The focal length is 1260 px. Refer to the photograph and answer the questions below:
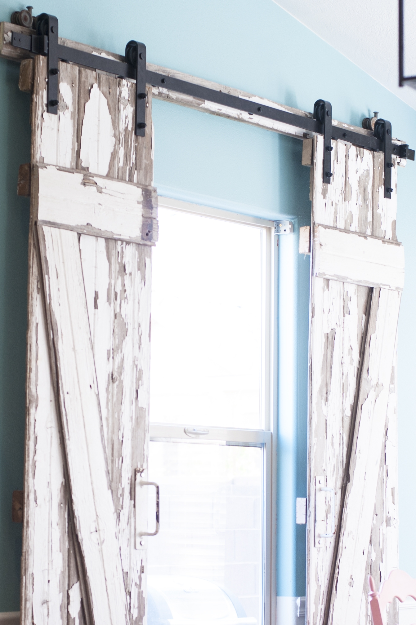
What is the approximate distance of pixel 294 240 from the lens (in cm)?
483

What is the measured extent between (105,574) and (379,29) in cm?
249

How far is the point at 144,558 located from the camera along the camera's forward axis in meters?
3.90

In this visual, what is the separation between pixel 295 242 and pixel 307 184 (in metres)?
0.24

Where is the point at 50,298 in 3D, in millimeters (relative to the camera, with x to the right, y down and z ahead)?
(-464, -40, 3734)

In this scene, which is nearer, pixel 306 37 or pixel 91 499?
pixel 91 499

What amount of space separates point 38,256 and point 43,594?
987 mm

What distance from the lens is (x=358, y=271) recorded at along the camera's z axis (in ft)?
16.1

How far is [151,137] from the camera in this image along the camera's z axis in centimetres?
414

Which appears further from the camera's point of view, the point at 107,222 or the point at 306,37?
the point at 306,37

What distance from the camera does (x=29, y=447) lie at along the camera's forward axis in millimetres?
3631

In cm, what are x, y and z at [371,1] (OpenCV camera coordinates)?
(62, -117, 485)

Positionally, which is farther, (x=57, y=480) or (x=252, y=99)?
(x=252, y=99)

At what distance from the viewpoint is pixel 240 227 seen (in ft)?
15.4

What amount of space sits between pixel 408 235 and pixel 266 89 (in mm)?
1096

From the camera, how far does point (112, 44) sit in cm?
416

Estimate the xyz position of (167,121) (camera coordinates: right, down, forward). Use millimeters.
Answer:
(-136, -641, 4322)

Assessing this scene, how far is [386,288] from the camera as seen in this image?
507cm

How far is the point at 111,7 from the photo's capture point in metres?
4.18

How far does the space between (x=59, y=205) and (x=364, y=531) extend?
6.12ft

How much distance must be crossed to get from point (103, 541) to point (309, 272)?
1517 mm
